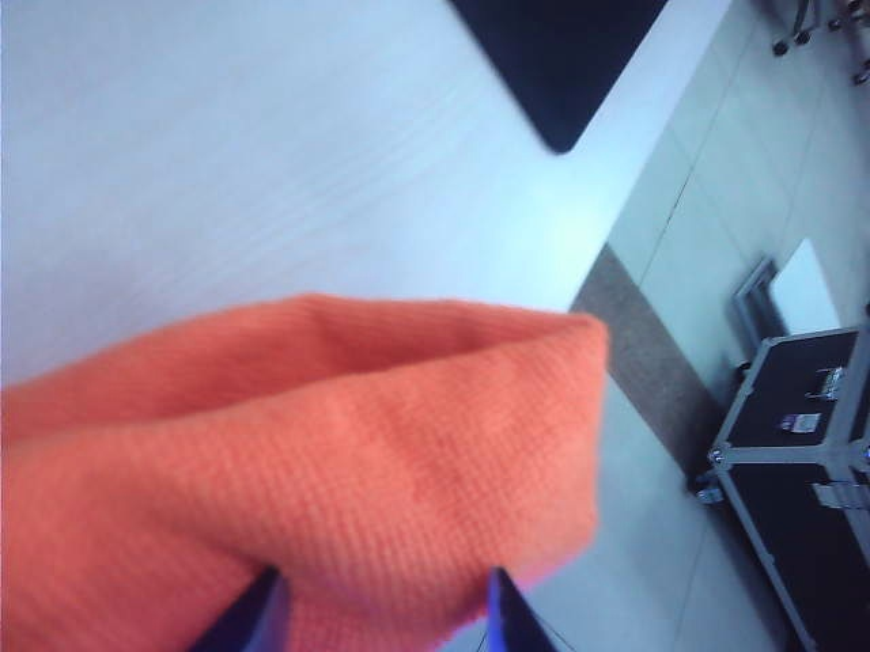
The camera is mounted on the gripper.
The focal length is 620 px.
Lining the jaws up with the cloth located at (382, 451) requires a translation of 0.00m to the left and 0.02m up.
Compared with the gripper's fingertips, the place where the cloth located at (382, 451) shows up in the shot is higher.
